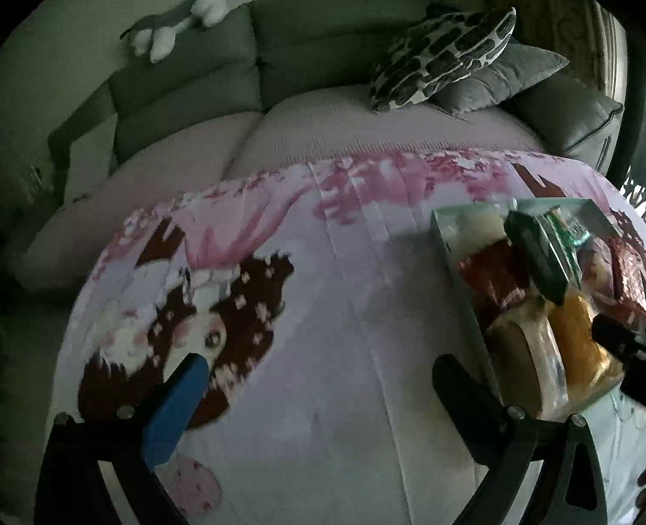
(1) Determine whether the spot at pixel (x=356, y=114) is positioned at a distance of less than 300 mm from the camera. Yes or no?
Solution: no
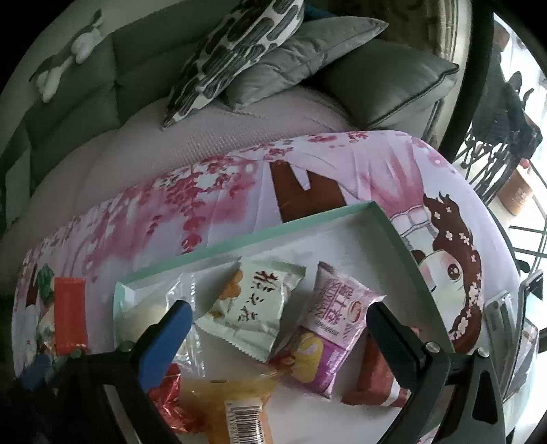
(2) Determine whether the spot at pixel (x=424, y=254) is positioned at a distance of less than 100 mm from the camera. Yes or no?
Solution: no
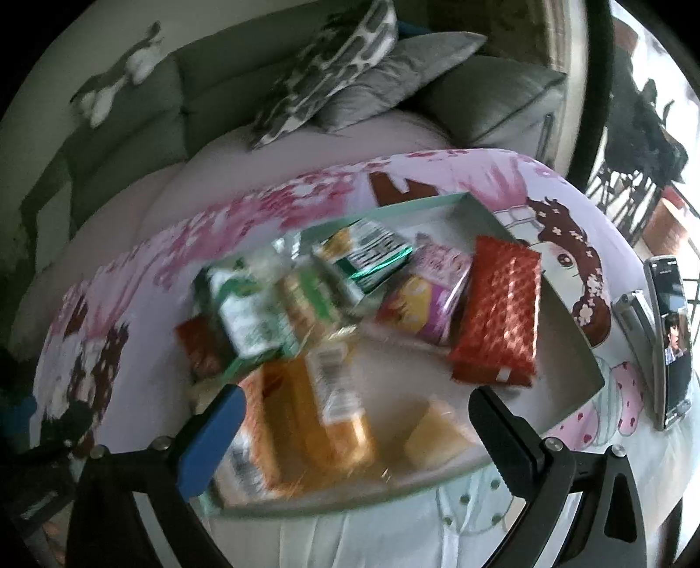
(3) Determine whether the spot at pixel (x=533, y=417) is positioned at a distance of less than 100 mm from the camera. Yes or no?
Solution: no
